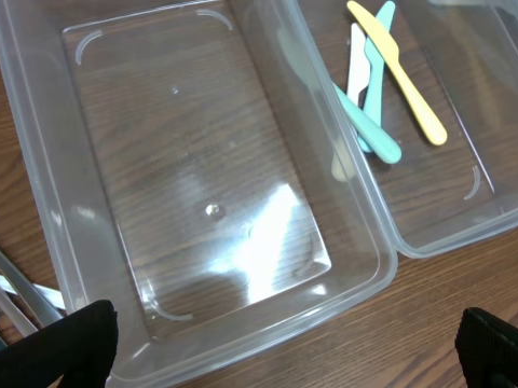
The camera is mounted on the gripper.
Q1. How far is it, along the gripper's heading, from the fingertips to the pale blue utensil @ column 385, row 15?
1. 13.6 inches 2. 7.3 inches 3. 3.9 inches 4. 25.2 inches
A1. 1. 13.6 inches

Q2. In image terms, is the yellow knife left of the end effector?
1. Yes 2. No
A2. 2. No

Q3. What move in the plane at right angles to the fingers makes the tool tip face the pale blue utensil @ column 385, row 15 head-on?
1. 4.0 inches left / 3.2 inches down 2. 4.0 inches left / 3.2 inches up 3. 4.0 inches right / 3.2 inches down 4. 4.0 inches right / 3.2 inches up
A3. 4. 4.0 inches right / 3.2 inches up

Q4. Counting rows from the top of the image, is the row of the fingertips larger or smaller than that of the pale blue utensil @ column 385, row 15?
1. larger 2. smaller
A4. 1. larger

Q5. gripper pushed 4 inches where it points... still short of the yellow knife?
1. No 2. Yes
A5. 2. Yes

